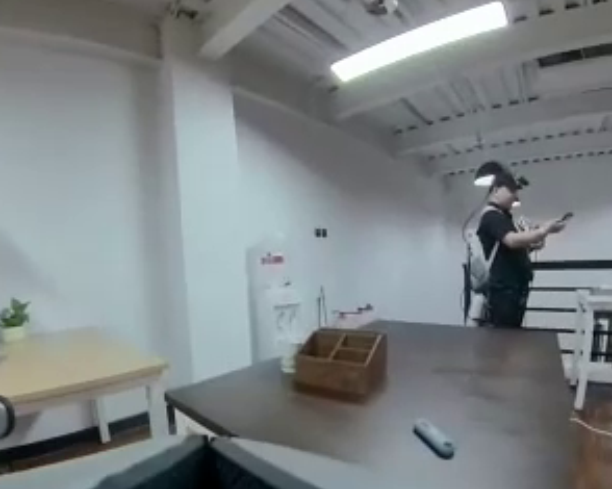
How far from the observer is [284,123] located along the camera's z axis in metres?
3.12

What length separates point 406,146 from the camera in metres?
5.01

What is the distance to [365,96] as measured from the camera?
338.9 cm

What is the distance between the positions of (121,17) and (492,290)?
313.7 centimetres

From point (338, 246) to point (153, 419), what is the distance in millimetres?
2923

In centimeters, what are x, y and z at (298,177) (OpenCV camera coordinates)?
(-6.1, -66.1, 319.7)

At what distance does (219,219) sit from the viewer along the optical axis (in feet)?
6.79

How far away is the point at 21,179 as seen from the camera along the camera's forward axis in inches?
50.21

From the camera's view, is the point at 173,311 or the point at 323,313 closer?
the point at 173,311

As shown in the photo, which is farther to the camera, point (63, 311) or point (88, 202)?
point (88, 202)

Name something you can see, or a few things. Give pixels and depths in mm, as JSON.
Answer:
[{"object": "utility knife", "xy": [436, 442], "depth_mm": 464}, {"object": "wooden box", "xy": [342, 363], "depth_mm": 715}, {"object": "dark table", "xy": [354, 433], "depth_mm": 526}]

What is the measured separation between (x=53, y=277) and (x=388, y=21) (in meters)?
3.16

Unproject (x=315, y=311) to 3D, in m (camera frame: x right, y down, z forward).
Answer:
(0.109, 0.672, 3.232)

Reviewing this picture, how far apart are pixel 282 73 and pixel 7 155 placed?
2.57 m

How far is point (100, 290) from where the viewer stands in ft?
5.21

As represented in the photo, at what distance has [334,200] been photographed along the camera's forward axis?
3.65 metres

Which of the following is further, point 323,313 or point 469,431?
point 323,313

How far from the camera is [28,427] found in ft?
3.60
